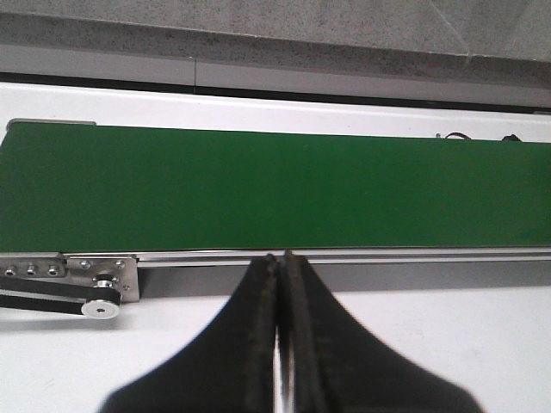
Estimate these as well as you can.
Give the depth of the spot at pixel column 81, row 70 relative to the camera. Reply in plain English. I'd estimate 0.557 m.
What's the camera's distance to the spot at pixel column 188, row 252? Reply in plain English. It's 0.333 m away.
Find the distance between the spot at pixel column 498, row 93 and the camera. Reply in plain English. Maybe 0.650 m.
The spot at pixel column 147, row 194 and the spot at pixel column 188, row 252: distance? Reply in plain English. That's roughly 0.070 m.
What's the camera depth reading for the spot at pixel column 147, row 194? Reply in plain English. Looks like 0.365 m.
What is the distance between the camera and the spot at pixel column 328, row 138? Reply in plain English. Looks like 0.450 m.
What is the depth value of the spot at pixel column 42, row 274? Reply in plain English. The depth is 0.314 m.
